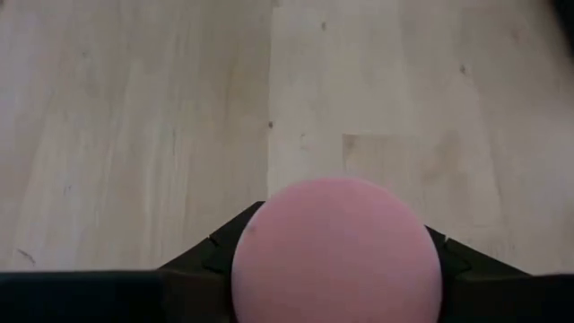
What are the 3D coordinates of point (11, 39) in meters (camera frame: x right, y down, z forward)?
(-0.179, -0.080, 0.186)

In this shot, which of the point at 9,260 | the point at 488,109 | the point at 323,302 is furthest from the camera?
the point at 488,109

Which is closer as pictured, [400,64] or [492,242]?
[492,242]

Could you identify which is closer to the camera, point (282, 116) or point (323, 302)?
point (323, 302)

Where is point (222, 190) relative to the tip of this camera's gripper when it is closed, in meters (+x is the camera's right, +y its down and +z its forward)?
(-0.047, -0.003, 0.054)

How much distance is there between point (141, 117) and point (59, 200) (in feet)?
0.207

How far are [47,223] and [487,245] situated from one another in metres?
0.240

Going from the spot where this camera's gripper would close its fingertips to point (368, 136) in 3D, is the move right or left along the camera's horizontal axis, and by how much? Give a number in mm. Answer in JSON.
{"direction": "right", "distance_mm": 37}

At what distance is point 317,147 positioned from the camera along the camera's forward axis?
172 mm

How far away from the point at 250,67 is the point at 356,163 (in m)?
0.090

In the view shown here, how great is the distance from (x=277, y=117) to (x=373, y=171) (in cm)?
6.5

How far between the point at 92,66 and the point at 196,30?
69 millimetres

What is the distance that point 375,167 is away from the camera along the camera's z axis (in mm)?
170

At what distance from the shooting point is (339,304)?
5.1 cm

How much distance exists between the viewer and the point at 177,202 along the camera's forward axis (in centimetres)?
16.0

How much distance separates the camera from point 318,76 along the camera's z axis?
0.609 feet

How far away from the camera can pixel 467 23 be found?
0.201m

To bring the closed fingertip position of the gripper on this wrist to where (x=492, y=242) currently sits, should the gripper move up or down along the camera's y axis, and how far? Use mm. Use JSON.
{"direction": "down", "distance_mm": 26}

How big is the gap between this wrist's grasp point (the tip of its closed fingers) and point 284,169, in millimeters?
62

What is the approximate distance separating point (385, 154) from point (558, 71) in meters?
0.136

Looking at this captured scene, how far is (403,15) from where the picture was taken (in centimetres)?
20.1

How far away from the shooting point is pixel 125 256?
152 millimetres

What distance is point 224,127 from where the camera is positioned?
17.4 centimetres

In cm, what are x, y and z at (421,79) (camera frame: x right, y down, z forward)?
(8.7, -5.4, 18.7)

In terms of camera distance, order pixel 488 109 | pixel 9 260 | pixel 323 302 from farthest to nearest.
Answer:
pixel 488 109 > pixel 9 260 > pixel 323 302

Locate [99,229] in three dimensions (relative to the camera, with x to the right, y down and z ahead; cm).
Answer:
(-10.2, 3.6, 15.5)

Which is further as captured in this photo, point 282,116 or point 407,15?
point 407,15
